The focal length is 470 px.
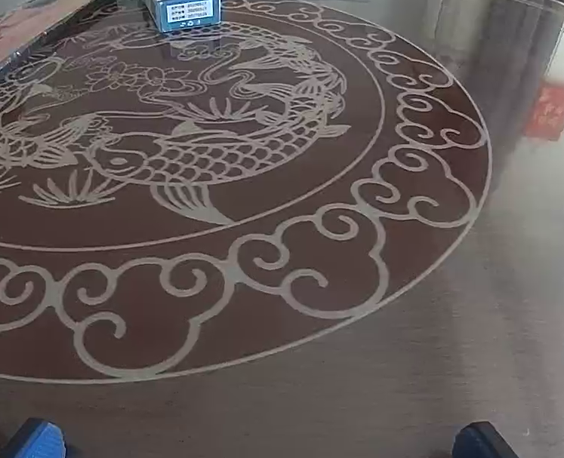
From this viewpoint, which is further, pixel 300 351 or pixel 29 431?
pixel 300 351

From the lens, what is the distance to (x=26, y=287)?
143mm

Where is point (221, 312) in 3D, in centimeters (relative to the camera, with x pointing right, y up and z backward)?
(-1.9, -2.6, -14.2)

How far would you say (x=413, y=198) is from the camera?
186mm

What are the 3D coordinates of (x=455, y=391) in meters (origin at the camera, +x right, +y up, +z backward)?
(0.053, -0.048, -0.128)

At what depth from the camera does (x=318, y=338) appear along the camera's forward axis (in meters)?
0.138

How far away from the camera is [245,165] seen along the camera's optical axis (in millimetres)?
191

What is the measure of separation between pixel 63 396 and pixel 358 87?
208mm

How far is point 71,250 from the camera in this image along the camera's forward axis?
0.155 m

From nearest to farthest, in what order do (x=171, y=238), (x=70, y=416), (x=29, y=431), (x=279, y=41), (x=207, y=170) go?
(x=29, y=431) → (x=70, y=416) → (x=171, y=238) → (x=207, y=170) → (x=279, y=41)

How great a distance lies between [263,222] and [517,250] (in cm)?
10.3

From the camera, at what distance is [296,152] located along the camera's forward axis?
0.657ft

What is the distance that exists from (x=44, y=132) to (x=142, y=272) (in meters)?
0.109

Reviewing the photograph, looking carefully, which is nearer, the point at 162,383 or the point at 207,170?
the point at 162,383

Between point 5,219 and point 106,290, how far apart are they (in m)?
0.062

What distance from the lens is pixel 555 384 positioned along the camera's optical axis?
13.0cm

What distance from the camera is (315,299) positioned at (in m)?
0.148

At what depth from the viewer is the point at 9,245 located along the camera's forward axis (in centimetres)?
15.5

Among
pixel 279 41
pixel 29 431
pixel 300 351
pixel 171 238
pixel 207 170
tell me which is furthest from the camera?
pixel 279 41

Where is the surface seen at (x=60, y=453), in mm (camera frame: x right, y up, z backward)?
(-58, -57, -100)

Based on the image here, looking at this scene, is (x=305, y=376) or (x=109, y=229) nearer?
(x=305, y=376)

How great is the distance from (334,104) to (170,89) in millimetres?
85
